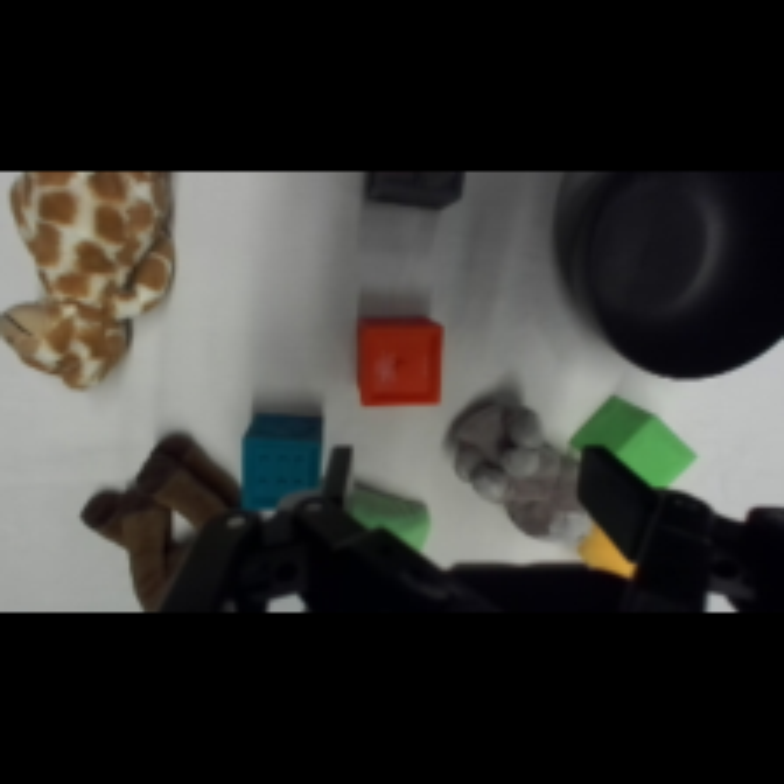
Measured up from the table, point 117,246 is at 5 centimeters.
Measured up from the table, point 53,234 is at 6 centimeters.
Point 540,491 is 5 centimeters above the table.
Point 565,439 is 0 centimeters above the table.
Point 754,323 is 5 centimeters above the table.
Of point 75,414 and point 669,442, point 75,414 is lower.
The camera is 33 centimeters above the table.
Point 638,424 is 4 centimeters above the table.
